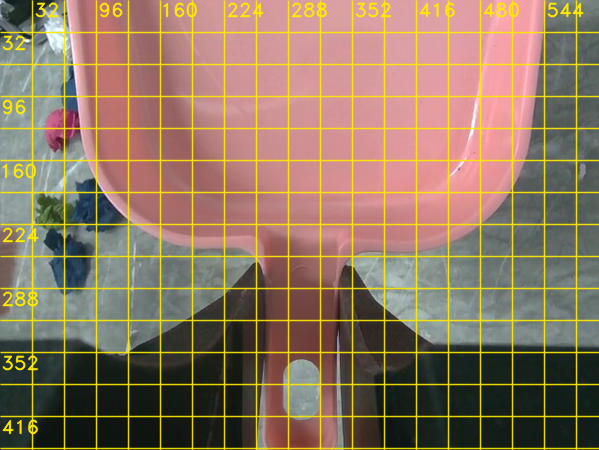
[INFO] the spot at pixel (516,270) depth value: 0.223 metres
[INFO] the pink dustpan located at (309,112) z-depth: 0.144 metres
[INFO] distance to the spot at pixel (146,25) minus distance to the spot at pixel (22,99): -0.325 metres
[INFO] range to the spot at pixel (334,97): 0.142 metres
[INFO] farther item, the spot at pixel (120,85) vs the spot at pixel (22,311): The spot at pixel (22,311)
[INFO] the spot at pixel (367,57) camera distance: 0.137 metres
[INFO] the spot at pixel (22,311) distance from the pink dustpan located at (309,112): 0.460 metres
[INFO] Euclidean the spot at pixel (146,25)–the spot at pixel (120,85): 0.022 metres
